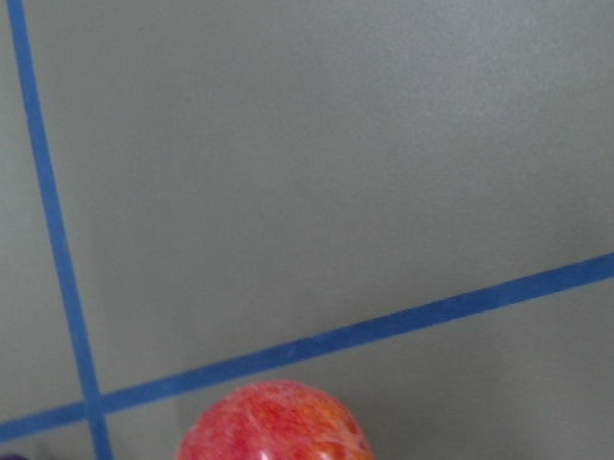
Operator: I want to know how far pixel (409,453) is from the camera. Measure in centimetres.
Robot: From the lens, pixel (409,453) is about 24 centimetres away.
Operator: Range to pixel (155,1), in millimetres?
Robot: In camera coordinates, pixel (155,1) has a depth of 299 millimetres.
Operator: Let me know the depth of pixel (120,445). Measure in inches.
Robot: Pixel (120,445) is at a depth of 11 inches.
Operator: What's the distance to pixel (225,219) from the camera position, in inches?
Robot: Seen from the camera, pixel (225,219) lies at a depth of 11 inches.
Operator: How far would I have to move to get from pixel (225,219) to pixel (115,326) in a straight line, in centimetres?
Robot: The distance of pixel (225,219) from pixel (115,326) is about 8 centimetres.
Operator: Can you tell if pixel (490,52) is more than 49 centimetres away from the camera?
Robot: No
